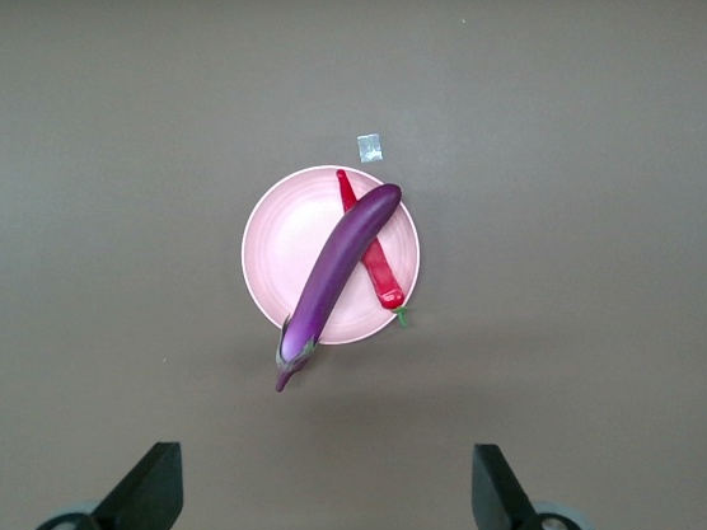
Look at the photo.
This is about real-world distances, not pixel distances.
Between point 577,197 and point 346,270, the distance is 10.7 inches.
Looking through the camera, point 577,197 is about 21.5 inches away.
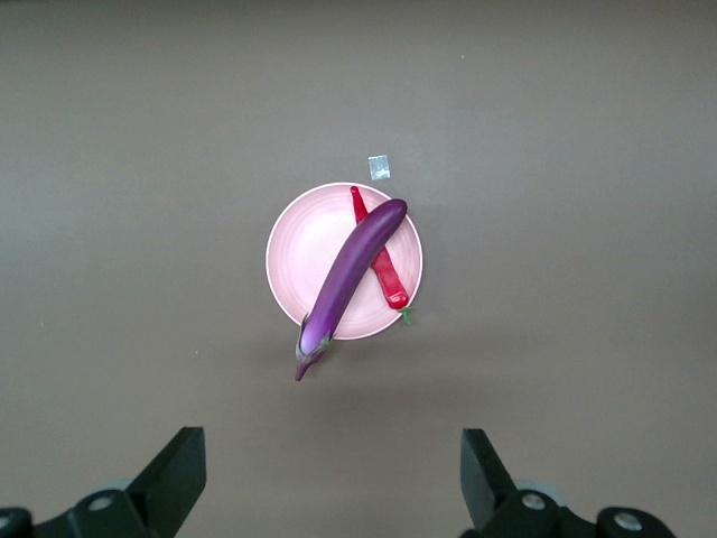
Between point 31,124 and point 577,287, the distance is 29.9 inches.
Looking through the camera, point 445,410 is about 22.6 inches away.
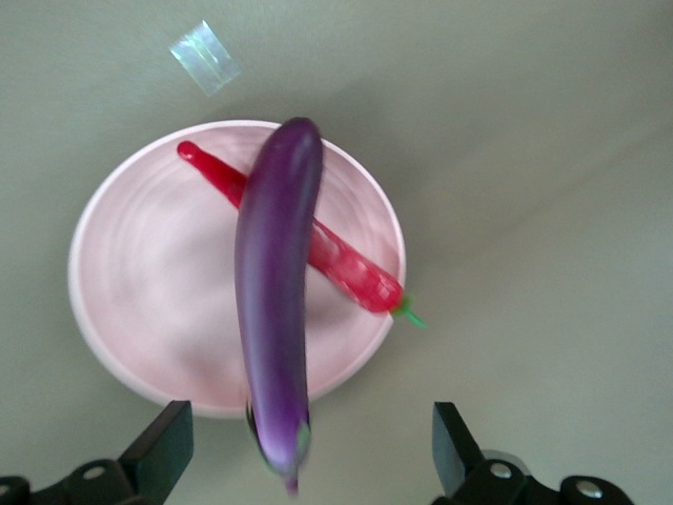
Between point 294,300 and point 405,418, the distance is 7.5 inches.
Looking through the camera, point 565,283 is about 13.6 inches away.
